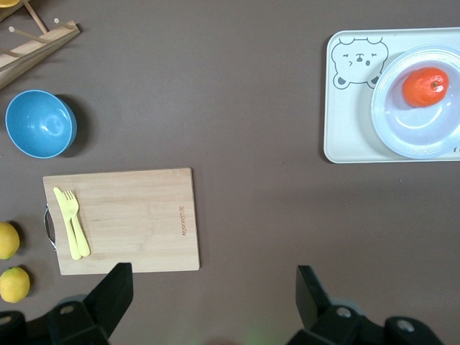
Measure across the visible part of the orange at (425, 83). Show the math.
Actual span ≈ 7.3 cm
Edges: (425, 67), (425, 106)
Span in the image = 106 - 67 = 39 px
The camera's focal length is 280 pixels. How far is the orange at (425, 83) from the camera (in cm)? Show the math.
Depth = focal length * actual span / span in the image = 280 * 7.3 / 39 = 52.4 cm
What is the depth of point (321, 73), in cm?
57.4
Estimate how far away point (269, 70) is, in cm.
57.5
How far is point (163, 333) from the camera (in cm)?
69.1
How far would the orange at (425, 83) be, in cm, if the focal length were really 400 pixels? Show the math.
Depth = focal length * actual span / span in the image = 400 * 7.3 / 39 = 74.9 cm
